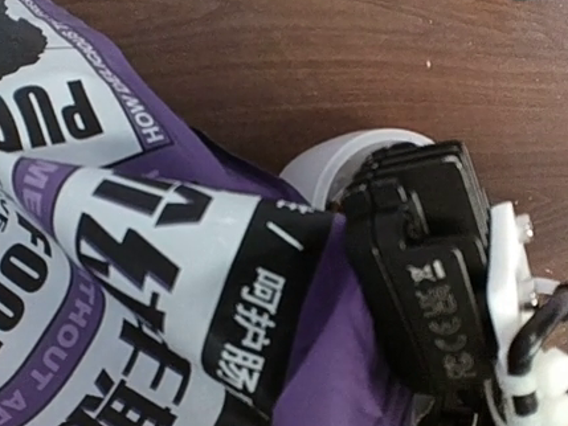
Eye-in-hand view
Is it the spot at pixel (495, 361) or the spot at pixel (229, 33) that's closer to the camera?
the spot at pixel (495, 361)
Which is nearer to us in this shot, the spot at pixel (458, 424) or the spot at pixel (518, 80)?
the spot at pixel (458, 424)
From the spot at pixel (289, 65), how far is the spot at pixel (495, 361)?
about 295 mm
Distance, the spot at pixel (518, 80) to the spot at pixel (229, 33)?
about 305 mm
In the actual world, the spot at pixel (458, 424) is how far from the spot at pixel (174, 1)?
about 331 mm
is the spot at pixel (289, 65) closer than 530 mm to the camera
yes
